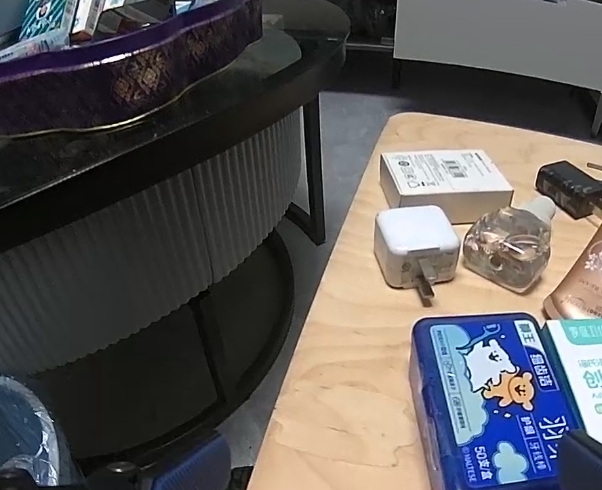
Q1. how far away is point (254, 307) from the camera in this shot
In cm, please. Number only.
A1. 78.8

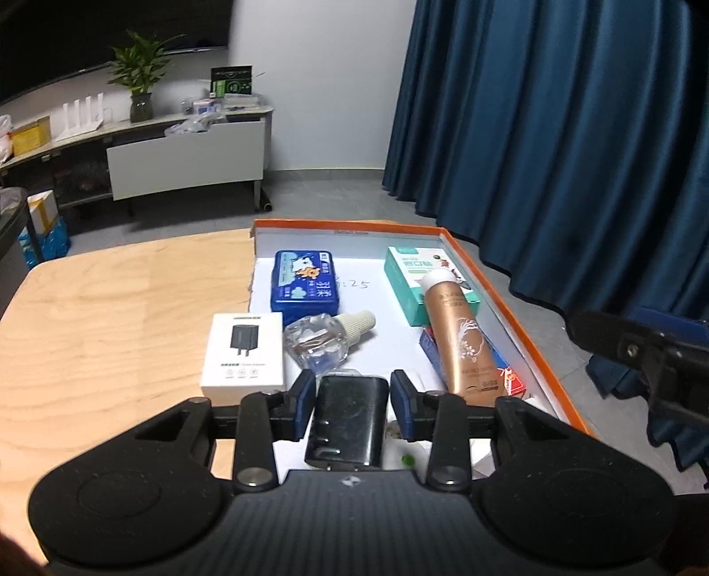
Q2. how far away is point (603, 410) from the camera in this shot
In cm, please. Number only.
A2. 73.8

